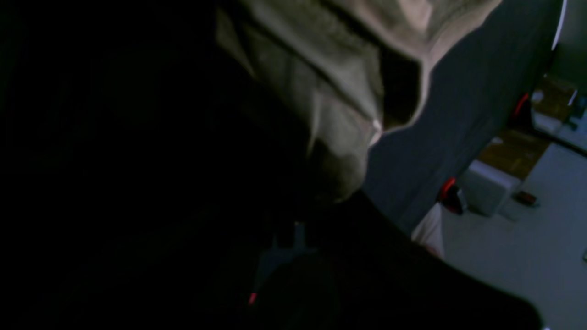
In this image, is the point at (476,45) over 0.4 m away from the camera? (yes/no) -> no
